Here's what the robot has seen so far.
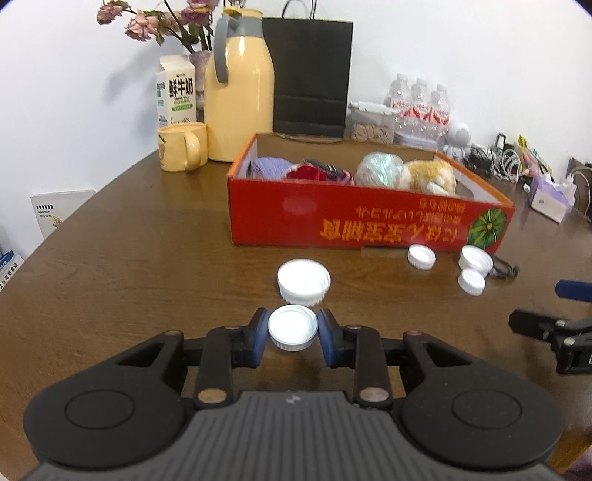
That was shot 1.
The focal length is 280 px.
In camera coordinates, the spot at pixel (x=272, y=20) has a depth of 472 mm.
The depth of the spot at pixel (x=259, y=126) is 496 mm.
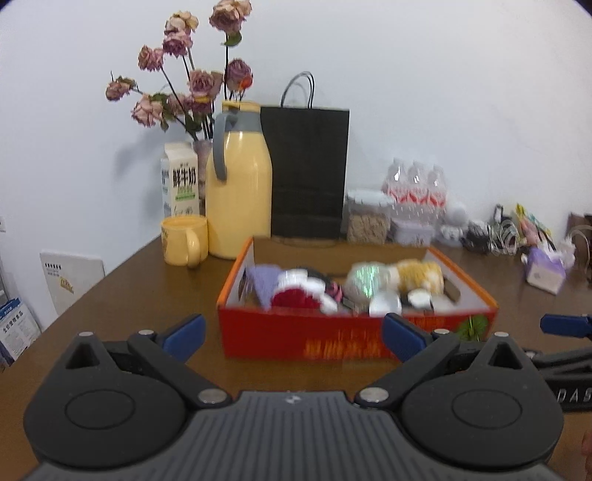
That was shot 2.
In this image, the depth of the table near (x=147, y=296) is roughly 390 mm.
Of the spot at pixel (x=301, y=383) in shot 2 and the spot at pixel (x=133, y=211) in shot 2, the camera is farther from the spot at pixel (x=133, y=211) in shot 2.
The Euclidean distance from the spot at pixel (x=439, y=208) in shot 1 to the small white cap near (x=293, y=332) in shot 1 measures 200 mm.
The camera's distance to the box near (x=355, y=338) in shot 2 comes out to 269 mm.
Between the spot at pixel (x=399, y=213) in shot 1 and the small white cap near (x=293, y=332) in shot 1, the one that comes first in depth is the small white cap near (x=293, y=332) in shot 1.
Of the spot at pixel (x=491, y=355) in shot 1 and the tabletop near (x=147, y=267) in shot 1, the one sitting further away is the tabletop near (x=147, y=267) in shot 1.
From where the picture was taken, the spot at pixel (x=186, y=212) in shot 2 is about 612 mm away.
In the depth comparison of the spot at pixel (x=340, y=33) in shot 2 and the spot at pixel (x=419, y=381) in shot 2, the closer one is the spot at pixel (x=419, y=381) in shot 2.
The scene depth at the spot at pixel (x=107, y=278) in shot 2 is 426 mm.
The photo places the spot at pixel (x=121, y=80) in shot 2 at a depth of 485 mm.
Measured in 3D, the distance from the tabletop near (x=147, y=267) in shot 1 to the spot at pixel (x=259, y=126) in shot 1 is 367 mm.
